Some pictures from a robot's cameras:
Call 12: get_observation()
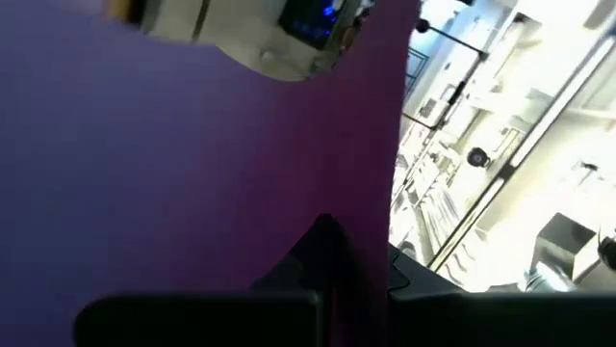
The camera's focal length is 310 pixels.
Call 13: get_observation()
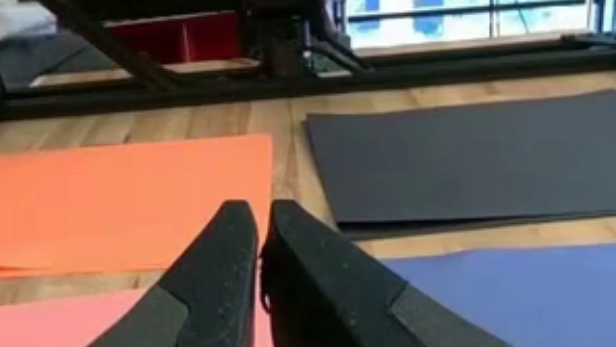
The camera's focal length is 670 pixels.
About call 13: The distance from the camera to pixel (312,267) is 0.08 m.
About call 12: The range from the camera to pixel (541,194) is 2.86 m.
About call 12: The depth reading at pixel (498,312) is 0.03 m.
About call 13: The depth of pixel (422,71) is 0.77 m.
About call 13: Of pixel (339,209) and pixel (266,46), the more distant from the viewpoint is pixel (266,46).
